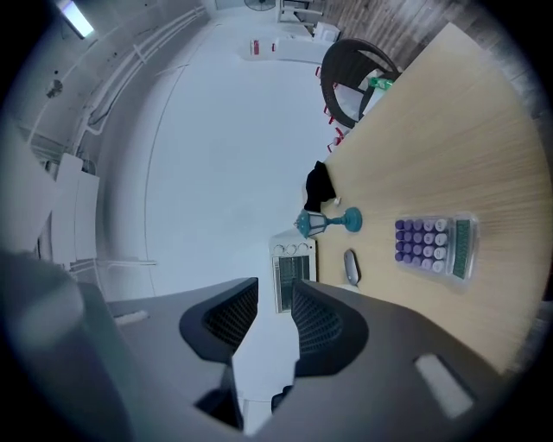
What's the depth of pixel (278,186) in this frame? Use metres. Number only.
0.918
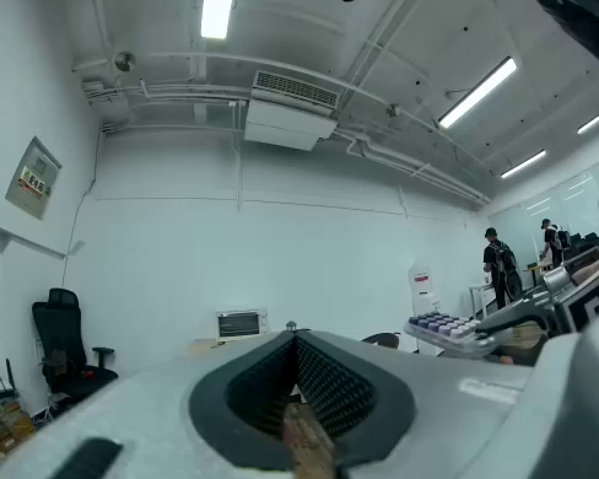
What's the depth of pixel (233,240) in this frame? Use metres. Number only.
1.732
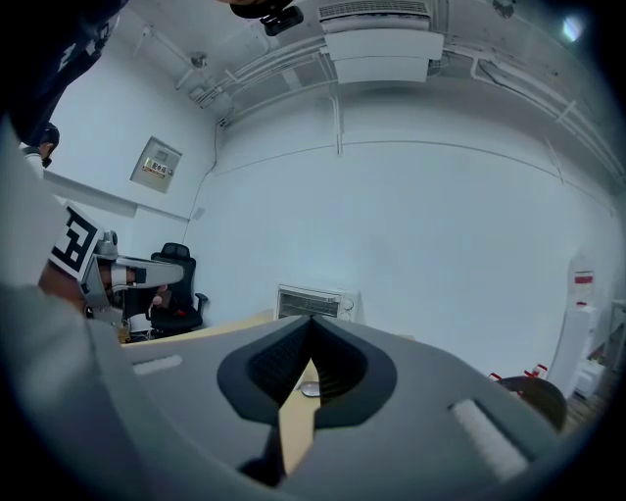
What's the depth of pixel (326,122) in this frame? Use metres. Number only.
1.124
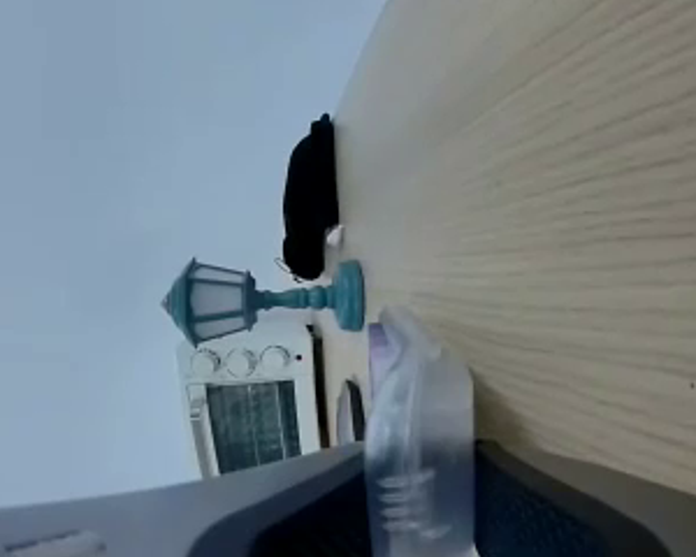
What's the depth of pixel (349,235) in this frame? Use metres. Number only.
0.406
